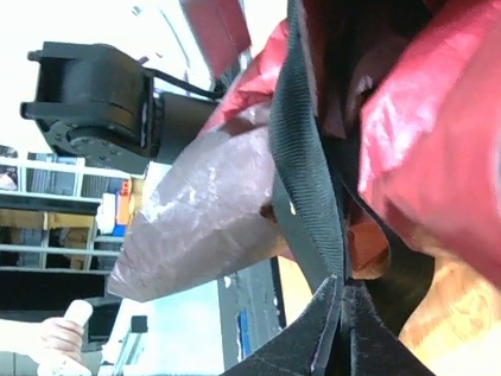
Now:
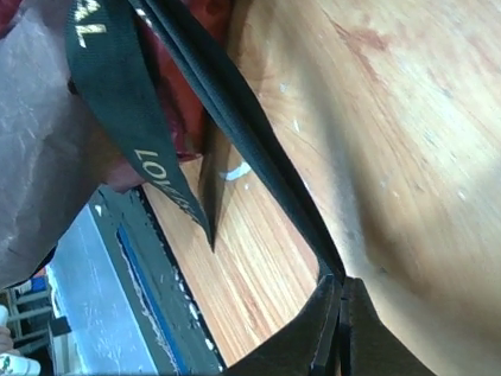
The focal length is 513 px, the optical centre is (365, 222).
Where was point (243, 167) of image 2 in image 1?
out of view
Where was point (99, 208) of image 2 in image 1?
[228, 280]
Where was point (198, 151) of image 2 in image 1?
hidden
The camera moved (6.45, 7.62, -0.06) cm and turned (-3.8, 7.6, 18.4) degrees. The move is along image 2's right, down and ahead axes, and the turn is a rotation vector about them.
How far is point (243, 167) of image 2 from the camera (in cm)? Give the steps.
In image 1: out of view, so can't triangulate
Estimated depth ≈ 20.9 cm
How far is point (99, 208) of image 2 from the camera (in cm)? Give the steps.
In image 1: (228, 280)
Lens distortion: small
Without the rotation = (228, 280) rotated by (3.8, -7.6, -18.4) degrees = (176, 301)
Parallax in y = 301 - 208 = 93 px
Pixels from centre = 301 - 222 = 79 px
Depth = (focal length * move down - pixels from centre * move ahead) / parallax = (513 * 7.62 - 79 * (-0.06)) / 93 = (3909.06 - (-4.74)) / 93 = 3913.8 / 93 = 42.1 cm
